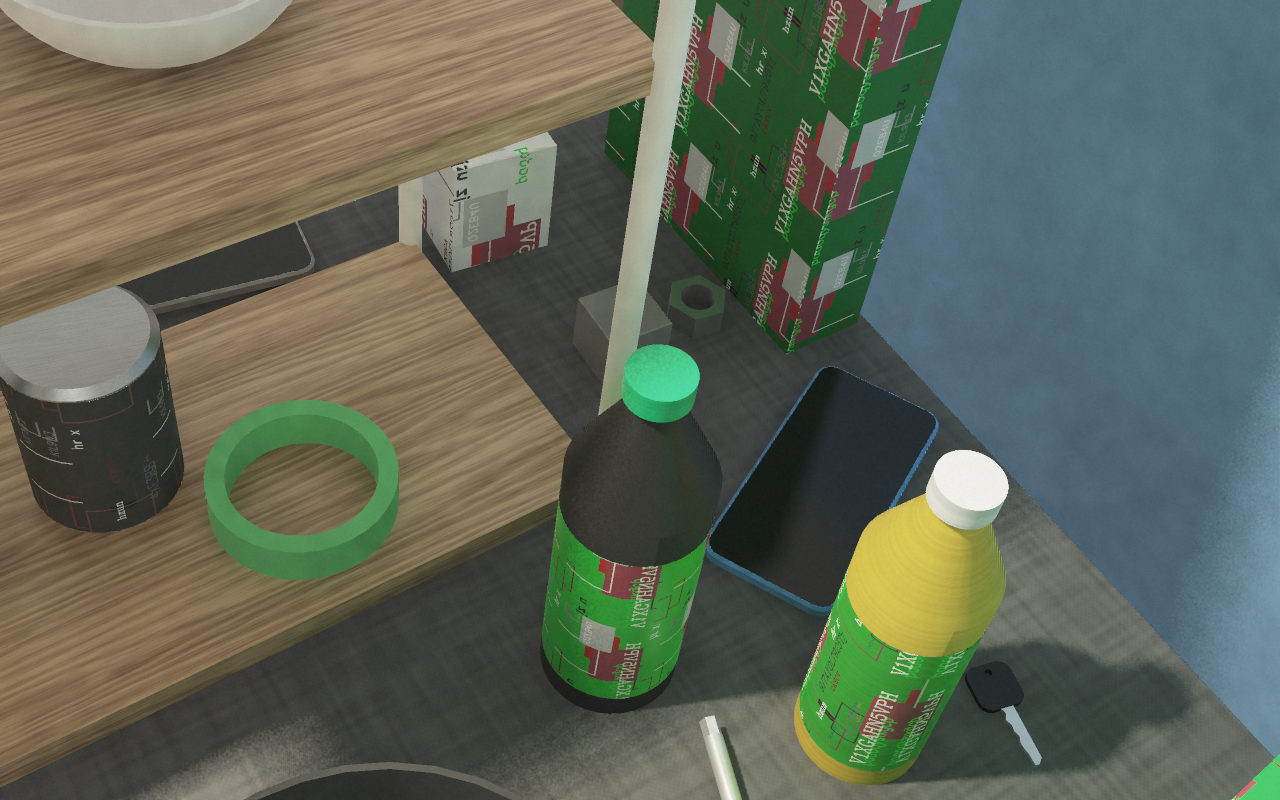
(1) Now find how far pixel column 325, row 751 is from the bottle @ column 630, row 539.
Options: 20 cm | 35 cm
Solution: 20 cm
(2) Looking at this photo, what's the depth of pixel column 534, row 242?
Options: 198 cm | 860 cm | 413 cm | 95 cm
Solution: 95 cm
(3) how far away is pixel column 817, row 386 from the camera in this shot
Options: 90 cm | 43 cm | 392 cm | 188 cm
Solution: 90 cm
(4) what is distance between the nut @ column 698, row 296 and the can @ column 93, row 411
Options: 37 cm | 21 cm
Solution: 37 cm
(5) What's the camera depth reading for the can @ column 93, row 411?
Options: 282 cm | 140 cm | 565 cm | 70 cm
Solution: 70 cm
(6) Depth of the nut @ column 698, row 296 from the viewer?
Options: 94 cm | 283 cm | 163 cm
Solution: 94 cm
